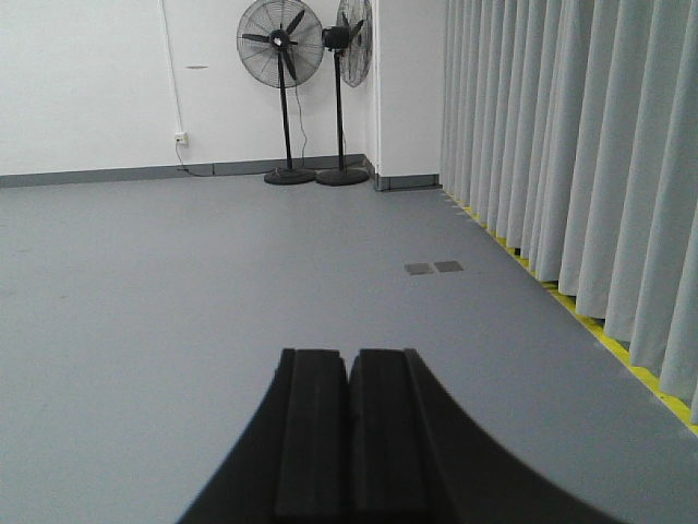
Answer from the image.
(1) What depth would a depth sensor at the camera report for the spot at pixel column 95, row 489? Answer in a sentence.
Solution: The camera depth at the spot at pixel column 95, row 489 is 1.33 m.
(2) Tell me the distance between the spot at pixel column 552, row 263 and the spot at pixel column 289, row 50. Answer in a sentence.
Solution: From the spot at pixel column 552, row 263 to the spot at pixel column 289, row 50 it is 2.61 m.
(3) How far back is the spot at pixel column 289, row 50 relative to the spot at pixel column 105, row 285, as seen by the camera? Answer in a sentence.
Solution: Compared with the spot at pixel column 105, row 285, the spot at pixel column 289, row 50 is farther from the lens by 1.48 m.
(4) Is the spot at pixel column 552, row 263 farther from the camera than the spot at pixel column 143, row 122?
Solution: No.
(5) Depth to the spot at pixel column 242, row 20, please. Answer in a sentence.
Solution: Looking through the camera, the spot at pixel column 242, row 20 is about 3.85 m away.
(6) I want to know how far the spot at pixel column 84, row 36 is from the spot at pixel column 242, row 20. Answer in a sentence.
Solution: The vector from the spot at pixel column 84, row 36 to the spot at pixel column 242, row 20 has a length of 1.13 m.
